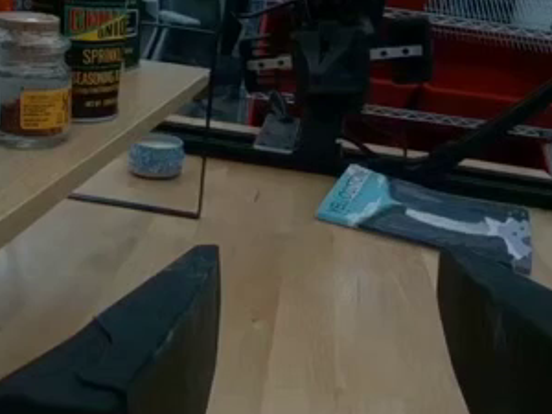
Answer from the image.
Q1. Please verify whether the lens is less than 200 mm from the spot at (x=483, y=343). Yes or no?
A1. Yes

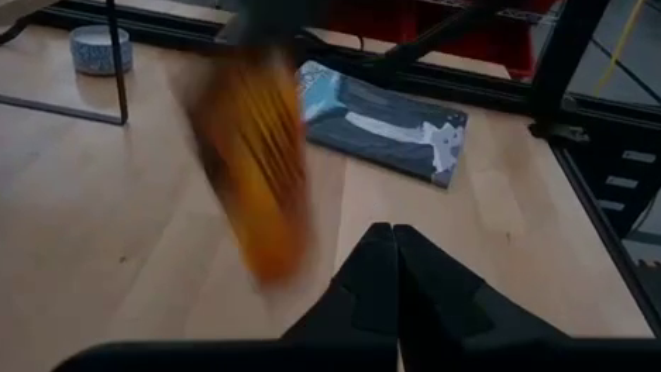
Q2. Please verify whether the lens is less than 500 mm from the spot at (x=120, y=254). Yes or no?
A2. Yes

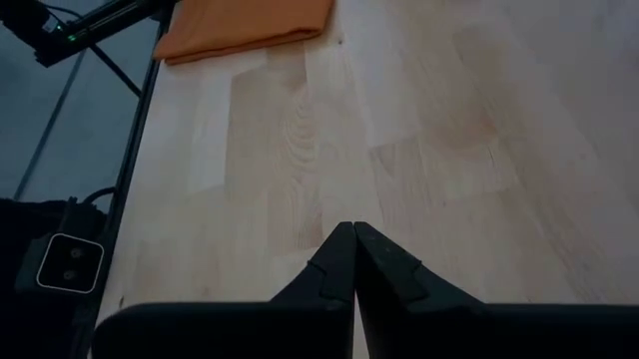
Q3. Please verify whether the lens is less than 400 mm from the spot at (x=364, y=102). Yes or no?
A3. Yes

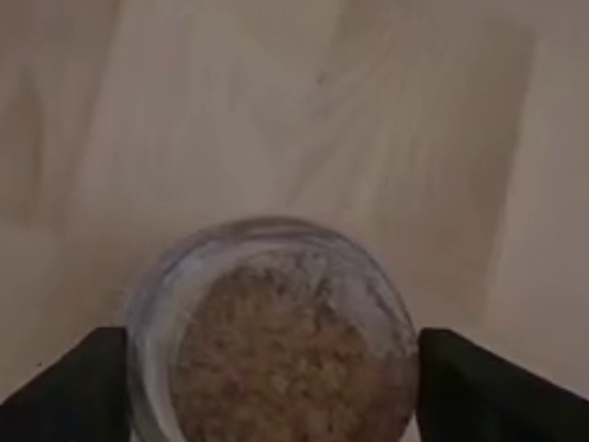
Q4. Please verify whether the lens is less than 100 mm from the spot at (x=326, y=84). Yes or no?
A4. No

